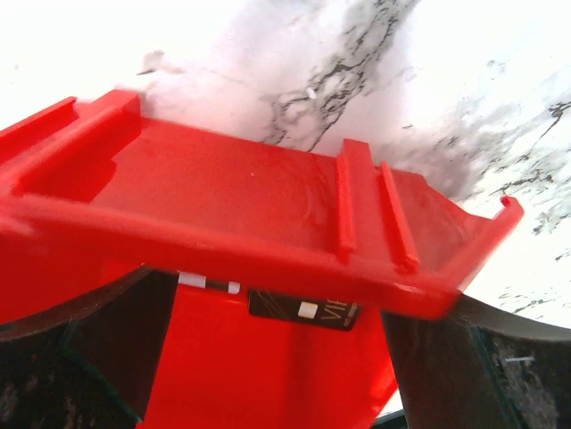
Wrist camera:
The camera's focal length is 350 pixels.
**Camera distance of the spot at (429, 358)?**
3.6 in

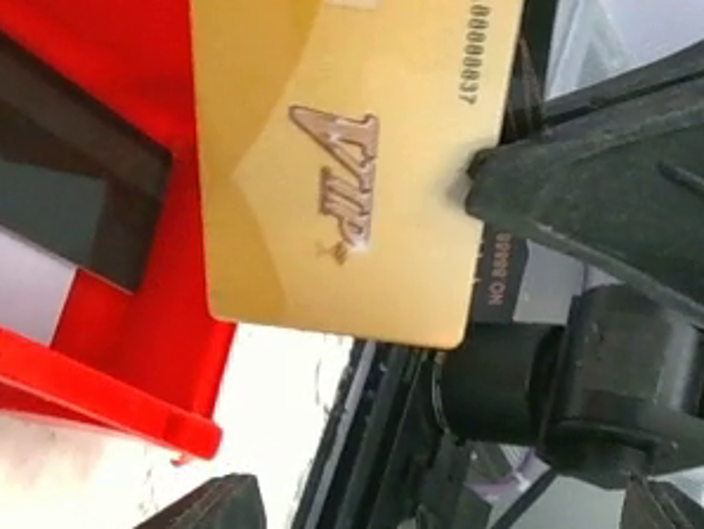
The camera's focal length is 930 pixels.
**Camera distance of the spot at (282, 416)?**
15.3 in

